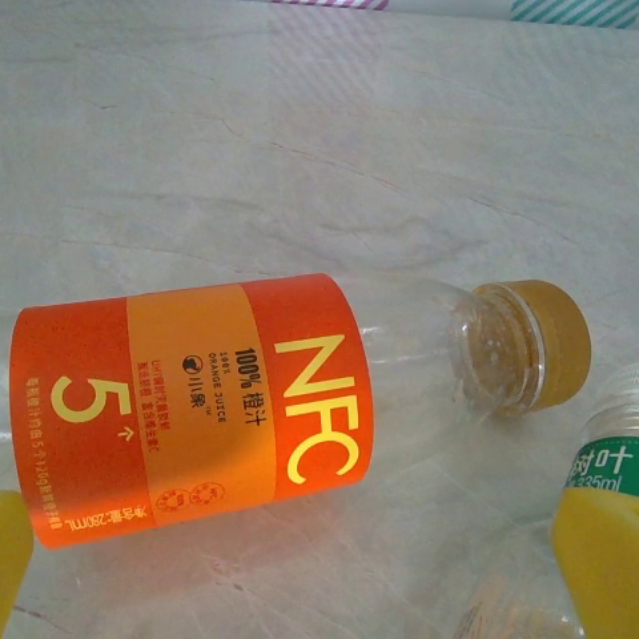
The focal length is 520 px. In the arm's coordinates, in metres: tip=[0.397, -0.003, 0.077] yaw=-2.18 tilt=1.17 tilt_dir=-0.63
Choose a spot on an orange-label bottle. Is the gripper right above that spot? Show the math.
Orange-label bottle: at (171, 406)
Where the gripper would land: (280, 599)
Error right in the image ≈ -0.024 m
Error up in the image ≈ 0.024 m
Image right, in the arm's axes = (cos(yaw), sin(yaw)) = (cos(-2.18), sin(-2.18)) = (-0.572, -0.820)
Image up, in the arm's axes = (-sin(yaw), cos(yaw)) = (0.820, -0.572)
Move = error right · image right + error up · image up = -0.024 · (-0.572, -0.820) + 0.024 · (0.820, -0.572) = (0.033, 0.006) m
New position = tip + move = (0.397, -0.003) + (0.033, 0.006) = (0.430, 0.003) m
Length of the move = √(0.033² + 0.006²) = 0.034 m
Lined up (within 0.02 m)? 0.034 ≥ 0.02, so no
